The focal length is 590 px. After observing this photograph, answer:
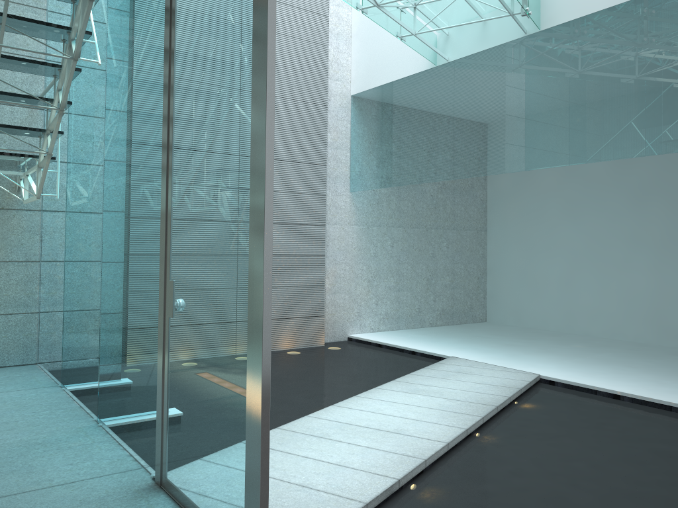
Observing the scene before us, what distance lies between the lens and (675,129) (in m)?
3.72

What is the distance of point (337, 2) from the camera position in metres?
6.42

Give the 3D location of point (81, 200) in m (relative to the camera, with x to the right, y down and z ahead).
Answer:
(-1.55, -0.20, 3.53)

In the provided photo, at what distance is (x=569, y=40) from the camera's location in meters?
4.34

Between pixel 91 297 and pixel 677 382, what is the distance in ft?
13.2

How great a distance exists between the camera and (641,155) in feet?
12.7

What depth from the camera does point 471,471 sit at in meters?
2.64

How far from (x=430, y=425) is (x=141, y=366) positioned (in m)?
1.53

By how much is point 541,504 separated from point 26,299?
157 inches

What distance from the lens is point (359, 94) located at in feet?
21.0

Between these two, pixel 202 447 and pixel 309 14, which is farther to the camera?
pixel 309 14

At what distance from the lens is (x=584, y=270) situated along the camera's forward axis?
666 cm

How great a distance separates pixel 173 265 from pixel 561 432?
2320mm

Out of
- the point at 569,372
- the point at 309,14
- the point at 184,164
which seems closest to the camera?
the point at 184,164

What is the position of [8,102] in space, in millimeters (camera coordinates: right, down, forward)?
(-1755, -700, 3120)

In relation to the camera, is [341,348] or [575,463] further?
[341,348]

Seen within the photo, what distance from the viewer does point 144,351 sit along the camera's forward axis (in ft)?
8.23

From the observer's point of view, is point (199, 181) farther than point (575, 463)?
No

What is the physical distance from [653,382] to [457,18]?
10.8 ft

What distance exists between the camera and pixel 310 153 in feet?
19.6

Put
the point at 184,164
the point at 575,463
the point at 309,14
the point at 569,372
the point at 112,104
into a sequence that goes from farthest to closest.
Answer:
the point at 309,14, the point at 569,372, the point at 112,104, the point at 575,463, the point at 184,164

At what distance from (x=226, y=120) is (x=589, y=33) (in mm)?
3347

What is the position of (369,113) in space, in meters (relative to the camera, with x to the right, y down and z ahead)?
(0.33, -1.28, 6.24)
